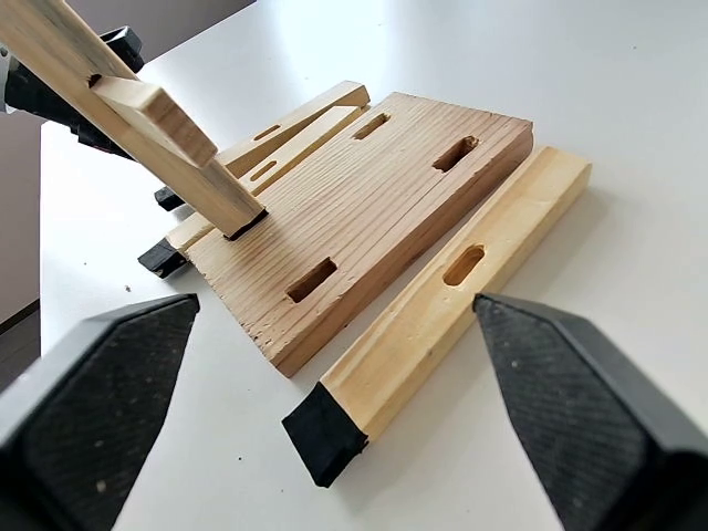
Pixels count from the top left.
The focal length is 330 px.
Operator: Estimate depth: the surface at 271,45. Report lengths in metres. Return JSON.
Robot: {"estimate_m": 0.53}
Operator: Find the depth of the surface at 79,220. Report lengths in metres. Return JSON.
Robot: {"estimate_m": 0.38}
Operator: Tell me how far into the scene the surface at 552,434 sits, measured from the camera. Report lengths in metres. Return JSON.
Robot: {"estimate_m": 0.06}
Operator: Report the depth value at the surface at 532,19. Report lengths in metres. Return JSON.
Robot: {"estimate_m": 0.36}
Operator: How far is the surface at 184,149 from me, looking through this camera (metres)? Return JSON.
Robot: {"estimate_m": 0.12}
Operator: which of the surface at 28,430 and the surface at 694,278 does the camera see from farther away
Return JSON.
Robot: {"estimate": "surface at 694,278"}
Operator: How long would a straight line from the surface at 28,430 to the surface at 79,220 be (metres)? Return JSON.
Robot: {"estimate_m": 0.43}
